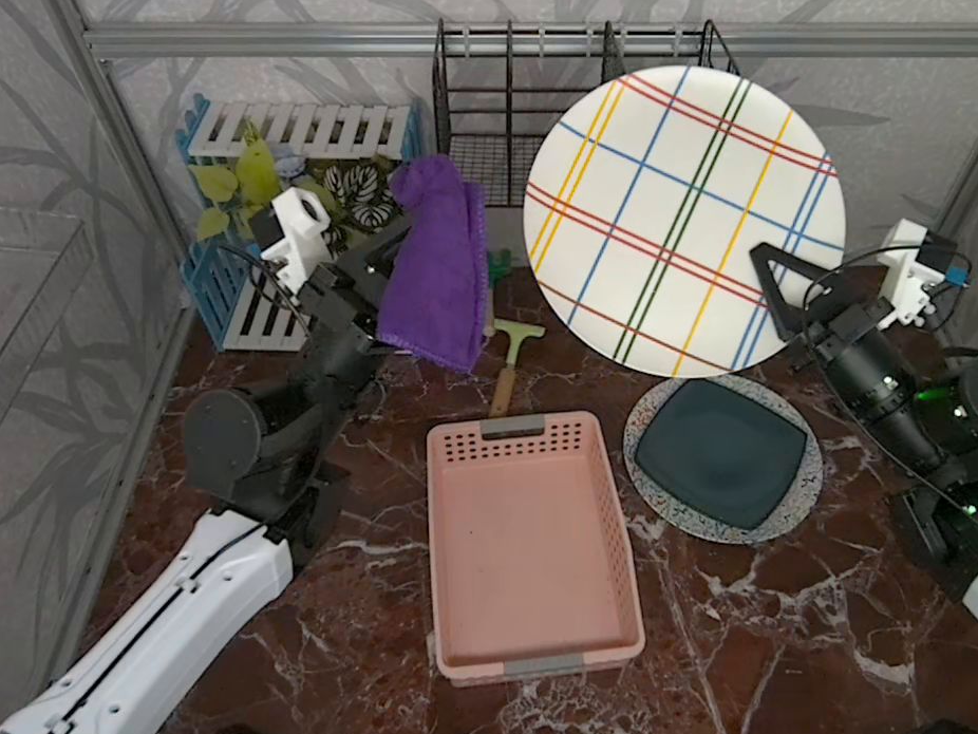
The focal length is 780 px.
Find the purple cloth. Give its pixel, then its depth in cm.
(434, 297), 51.0 cm
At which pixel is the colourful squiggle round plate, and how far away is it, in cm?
(713, 458), 97.5 cm
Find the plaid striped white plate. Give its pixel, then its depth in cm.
(655, 193), 62.4 cm
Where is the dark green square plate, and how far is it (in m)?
(720, 453), 0.978 m
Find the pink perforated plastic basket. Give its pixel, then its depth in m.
(532, 573), 0.897 m
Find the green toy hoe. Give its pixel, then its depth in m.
(507, 378), 1.064 m
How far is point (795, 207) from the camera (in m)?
0.620
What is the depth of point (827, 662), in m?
0.850
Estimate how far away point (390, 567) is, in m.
0.915
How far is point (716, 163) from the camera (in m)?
0.626
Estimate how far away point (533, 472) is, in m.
0.996
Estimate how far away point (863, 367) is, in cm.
57.2
